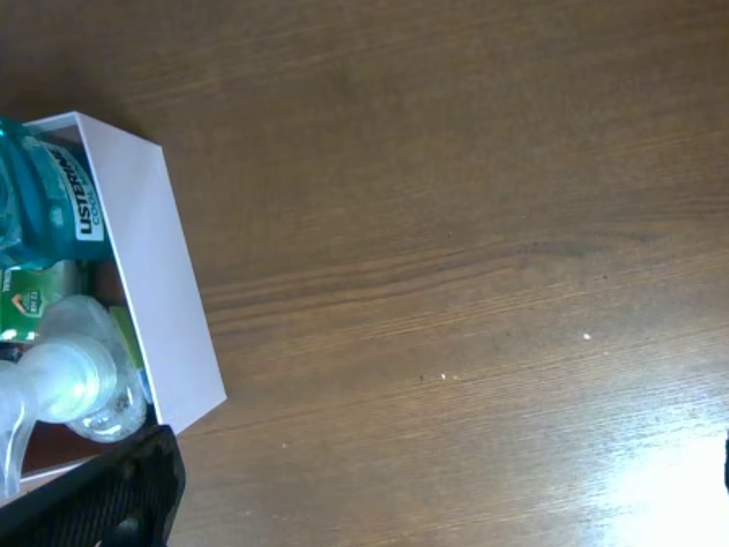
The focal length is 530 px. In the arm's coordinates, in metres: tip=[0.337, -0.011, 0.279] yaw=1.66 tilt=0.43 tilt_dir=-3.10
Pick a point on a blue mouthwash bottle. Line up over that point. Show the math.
Blue mouthwash bottle: pixel (7, 184)
Going straight down, the gripper lands at: (427, 313)
Error right in the image ~ -0.198 m
Error up in the image ~ 0.071 m
Image right, in the arm's axes = (cos(yaw), sin(yaw)) = (cos(1.66), sin(1.66)) = (-0.089, 0.996)
Image up, in the arm's axes = (-sin(yaw), cos(yaw)) = (-0.996, -0.089)
Move = error right * image right + error up * image up = -0.198 * (-0.089, 0.996) + 0.071 * (-0.996, -0.089) = (-0.053, -0.204) m
Goal = tip + move = (0.337, -0.011) + (-0.053, -0.204) = (0.284, -0.215) m
Distance to move = sqrt((-0.053)**2 + (-0.204)**2) = 0.211 m
Lined up to begin with (within 0.02 m)? 0.211 >= 0.02, so no
